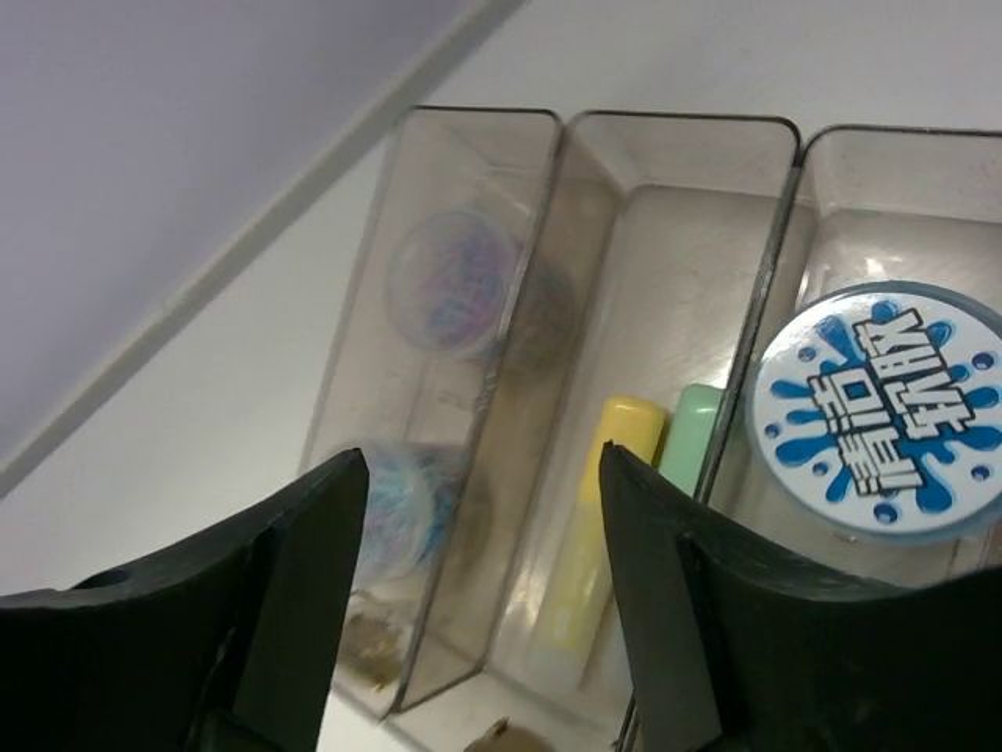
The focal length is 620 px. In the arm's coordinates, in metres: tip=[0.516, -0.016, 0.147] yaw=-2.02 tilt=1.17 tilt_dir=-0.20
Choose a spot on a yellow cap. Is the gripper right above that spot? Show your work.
Yellow cap: pixel (631, 422)
Where the gripper would land: (634, 482)
Offset right in the image ≈ 0.005 m
Offset up in the image ≈ 0.022 m
Image right, in the arm's axes = (cos(yaw), sin(yaw)) = (cos(-2.02), sin(-2.02)) = (-0.434, -0.901)
Image up, in the arm's axes = (-sin(yaw), cos(yaw)) = (0.901, -0.434)
Move = offset right · image right + offset up · image up = 0.005 · (-0.434, -0.901) + 0.022 · (0.901, -0.434) = (0.018, -0.014) m
Goal = tip + move = (0.516, -0.016) + (0.018, -0.014) = (0.534, -0.030) m
Length of the move = √(0.018² + (-0.014)²) = 0.023 m
Lined up (within 0.02 m)? 0.023 ≥ 0.02, so no
